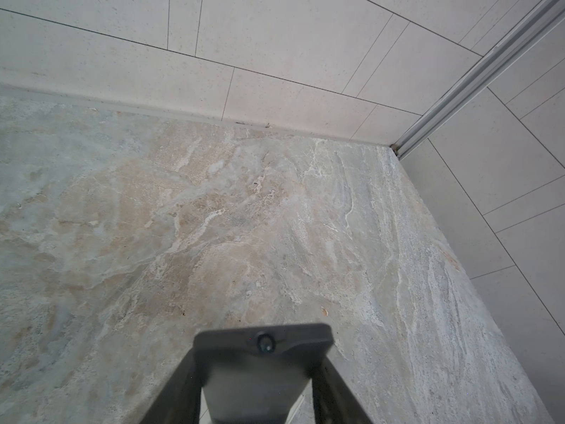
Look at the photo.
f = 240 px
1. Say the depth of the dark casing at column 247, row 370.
Close to 0.075 meters.
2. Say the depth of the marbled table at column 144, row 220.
Close to 0.257 meters.
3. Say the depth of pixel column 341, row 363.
Close to 0.281 meters.
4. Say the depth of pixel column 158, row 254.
Close to 0.245 meters.
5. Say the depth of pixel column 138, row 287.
Close to 0.220 meters.
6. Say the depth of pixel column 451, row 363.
Close to 0.362 meters.
